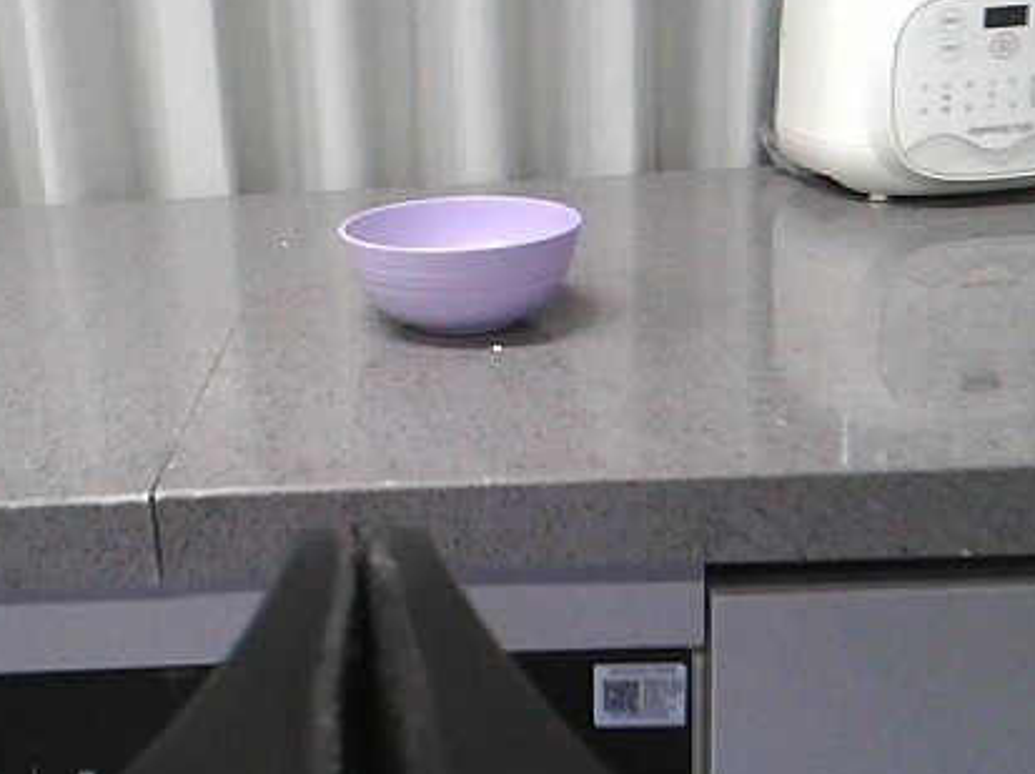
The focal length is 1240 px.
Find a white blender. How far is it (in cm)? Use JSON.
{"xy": [943, 41], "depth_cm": 84.3}
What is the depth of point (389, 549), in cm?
11.3
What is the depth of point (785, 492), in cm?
48.7
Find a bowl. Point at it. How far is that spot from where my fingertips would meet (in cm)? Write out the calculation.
Where the fingertips would meet: pixel (366, 618), depth ≈ 12.0 cm
Bowl: pixel (457, 266), depth ≈ 62.4 cm
Ahead = object depth - fingertip depth = 62.4 - 12.0 = 50.4 cm
Right of the fingertips ≈ 4.6 cm
Down from the fingertips ≈ -5.1 cm
Distance = √(ahead² + right² + down²) = √(50.4² + 4.6² + (-5.1)²) = 50.9 cm
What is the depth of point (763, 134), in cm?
107.6
